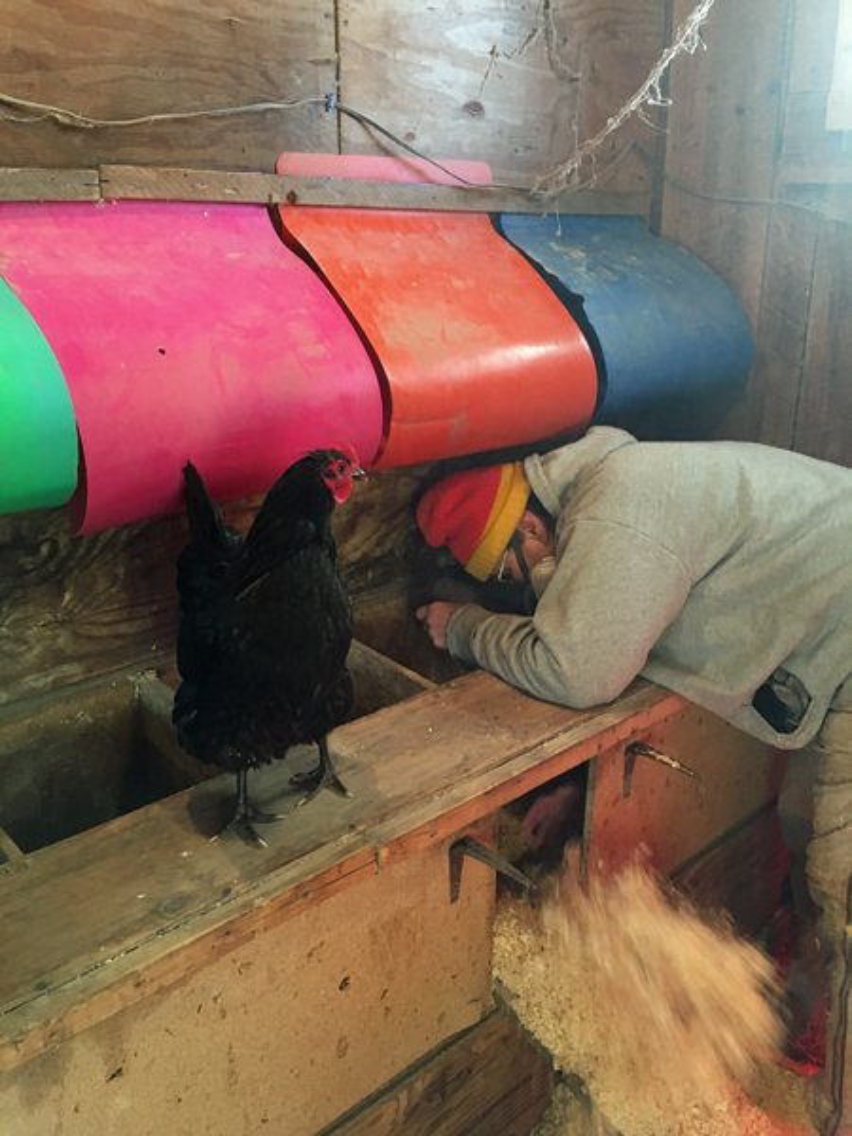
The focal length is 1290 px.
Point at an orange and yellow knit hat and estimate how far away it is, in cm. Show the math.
Location: (476, 514)
Opposite edges: (432, 546), (521, 468)
Apparent span = sqrt((521 - 432)^2 + (546 - 468)^2) = 118 px
Physical span: about 21.3 cm
Depth = focal length * physical span / apparent span = 1290 * 21.3 / 118 = 232.9 cm
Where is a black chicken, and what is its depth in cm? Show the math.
Location: (264, 627)
Opposite edges: (245, 835), (294, 464)
Apparent span = sqrt((294 - 245)^2 + (835 - 464)^2) = 374 px
Physical span: about 50.1 cm
Depth = focal length * physical span / apparent span = 1290 * 50.1 / 374 = 172.8 cm
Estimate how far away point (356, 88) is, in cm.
220.9
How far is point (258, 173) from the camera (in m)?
2.102
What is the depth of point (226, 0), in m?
2.020
